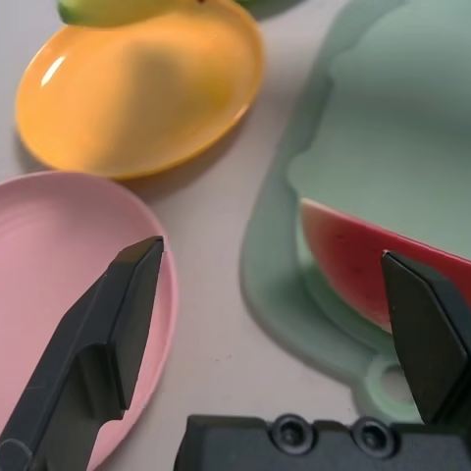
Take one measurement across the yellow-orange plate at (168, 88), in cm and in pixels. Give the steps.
Physical size ≈ 20.5 cm
Edges: (15, 118), (263, 70)
Apparent size = √((263 - 15)² + (118 - 70)²) = 253 px
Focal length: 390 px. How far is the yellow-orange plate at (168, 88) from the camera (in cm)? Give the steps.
Depth = focal length · physical size / apparent size = 390 · 20.5 / 253 = 31.6 cm
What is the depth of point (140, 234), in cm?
24.6
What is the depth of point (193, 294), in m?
0.243
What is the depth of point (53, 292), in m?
0.256
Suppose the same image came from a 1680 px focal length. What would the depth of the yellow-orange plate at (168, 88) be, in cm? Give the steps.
Depth = focal length · physical size / apparent size = 1680 · 20.5 / 253 = 136.1 cm
